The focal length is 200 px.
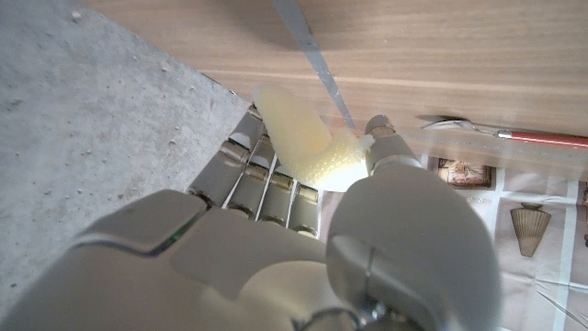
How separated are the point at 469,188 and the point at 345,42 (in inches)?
26.20

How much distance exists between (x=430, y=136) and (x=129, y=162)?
1.688 feet

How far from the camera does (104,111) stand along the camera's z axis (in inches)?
9.37

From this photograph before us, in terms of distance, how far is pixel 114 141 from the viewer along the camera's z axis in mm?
252

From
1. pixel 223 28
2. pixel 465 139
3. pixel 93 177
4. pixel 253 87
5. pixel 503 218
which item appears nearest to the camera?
pixel 223 28

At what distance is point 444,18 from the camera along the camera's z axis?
12.9cm

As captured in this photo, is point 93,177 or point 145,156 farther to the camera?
point 145,156

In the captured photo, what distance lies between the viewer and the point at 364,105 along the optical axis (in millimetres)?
316

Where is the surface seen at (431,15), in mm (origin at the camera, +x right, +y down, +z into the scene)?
(84, -91, 128)

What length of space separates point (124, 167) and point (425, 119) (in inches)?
17.18

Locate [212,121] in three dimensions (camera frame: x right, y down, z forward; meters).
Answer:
(-0.160, -0.089, 0.385)

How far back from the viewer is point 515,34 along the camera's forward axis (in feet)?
0.424

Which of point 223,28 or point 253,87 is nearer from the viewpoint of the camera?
point 223,28

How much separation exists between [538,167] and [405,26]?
59.7 centimetres

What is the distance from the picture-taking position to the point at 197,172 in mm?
376

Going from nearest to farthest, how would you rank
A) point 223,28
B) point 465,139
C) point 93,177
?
point 223,28
point 93,177
point 465,139

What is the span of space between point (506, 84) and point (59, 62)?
0.421m

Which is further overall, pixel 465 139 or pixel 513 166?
pixel 513 166

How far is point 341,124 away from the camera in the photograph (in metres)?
0.476

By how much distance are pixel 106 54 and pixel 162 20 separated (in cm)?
8.5

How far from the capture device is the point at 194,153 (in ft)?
1.183

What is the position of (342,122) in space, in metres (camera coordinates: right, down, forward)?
(0.099, -0.103, 0.456)

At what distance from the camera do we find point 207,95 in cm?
36.1
